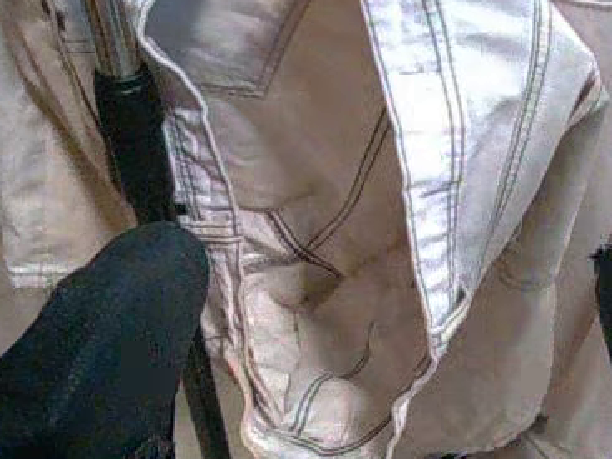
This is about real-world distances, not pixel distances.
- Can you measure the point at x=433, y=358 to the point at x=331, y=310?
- about 0.160 m
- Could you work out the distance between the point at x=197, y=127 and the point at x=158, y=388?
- about 0.288 m
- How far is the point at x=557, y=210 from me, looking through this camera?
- about 0.405 m
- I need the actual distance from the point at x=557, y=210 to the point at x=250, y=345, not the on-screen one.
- about 0.207 m
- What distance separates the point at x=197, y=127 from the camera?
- about 0.361 m
